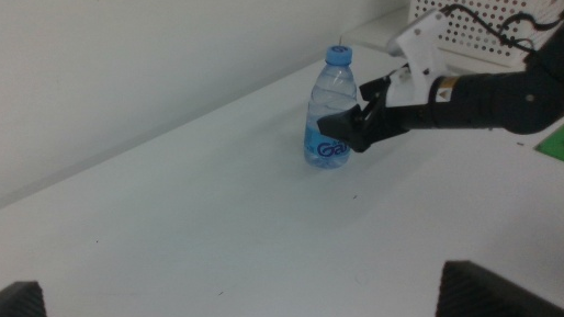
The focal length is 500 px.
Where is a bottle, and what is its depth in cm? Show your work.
Pixel: (333, 100)
Endpoints: (323, 168), (339, 46)
Size in pixels = √((339 - 323)² + (168 - 46)²) = 123 px
True size ≈ 16.4 cm
Distance = focal length × true size / size in pixels = 500 × 16.4 / 123 = 66.7 cm
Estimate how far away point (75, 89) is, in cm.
67.6
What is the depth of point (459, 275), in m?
0.107
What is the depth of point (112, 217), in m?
0.622
